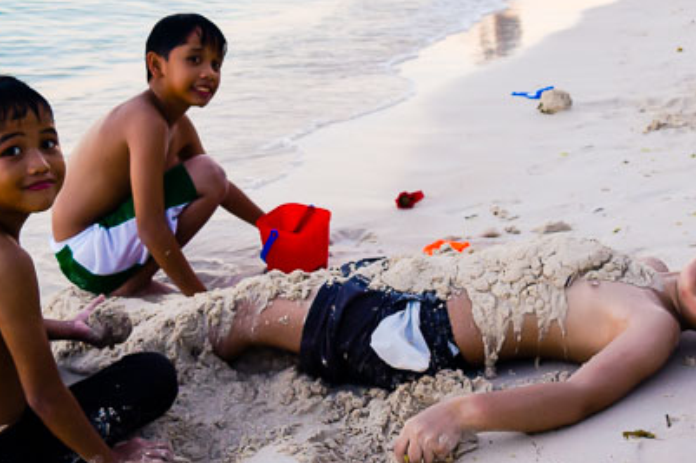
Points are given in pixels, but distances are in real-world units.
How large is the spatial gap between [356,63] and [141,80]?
77.2 inches

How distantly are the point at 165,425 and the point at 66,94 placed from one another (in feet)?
17.6

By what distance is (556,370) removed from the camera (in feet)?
9.66

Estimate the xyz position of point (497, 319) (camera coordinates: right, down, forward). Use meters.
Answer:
(0.48, 0.28, 2.93)

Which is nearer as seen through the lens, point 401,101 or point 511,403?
point 511,403

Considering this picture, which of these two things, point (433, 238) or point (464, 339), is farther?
point (433, 238)

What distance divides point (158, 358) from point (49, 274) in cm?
178

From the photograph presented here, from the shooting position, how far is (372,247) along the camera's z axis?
4236 mm

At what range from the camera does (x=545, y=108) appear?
19.3ft

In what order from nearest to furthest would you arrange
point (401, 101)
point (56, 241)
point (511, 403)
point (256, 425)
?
point (511, 403) → point (256, 425) → point (56, 241) → point (401, 101)

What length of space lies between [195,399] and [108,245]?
1.10 meters

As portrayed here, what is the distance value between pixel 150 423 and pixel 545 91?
396 centimetres

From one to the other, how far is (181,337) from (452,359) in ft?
3.09

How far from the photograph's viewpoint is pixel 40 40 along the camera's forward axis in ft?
32.3

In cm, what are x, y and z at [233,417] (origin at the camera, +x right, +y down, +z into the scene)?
(-37, 59, 296)

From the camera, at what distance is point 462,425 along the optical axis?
2.44 meters

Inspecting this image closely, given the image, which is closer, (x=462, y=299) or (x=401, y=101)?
(x=462, y=299)

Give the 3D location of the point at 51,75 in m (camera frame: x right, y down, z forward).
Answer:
(-2.77, -1.46, 8.40)

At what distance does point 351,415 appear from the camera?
286cm

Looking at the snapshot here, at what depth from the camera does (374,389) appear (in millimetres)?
2995

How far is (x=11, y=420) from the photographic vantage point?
257 cm

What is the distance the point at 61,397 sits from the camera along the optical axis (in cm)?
246

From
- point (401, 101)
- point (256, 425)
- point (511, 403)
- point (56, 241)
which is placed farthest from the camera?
point (401, 101)
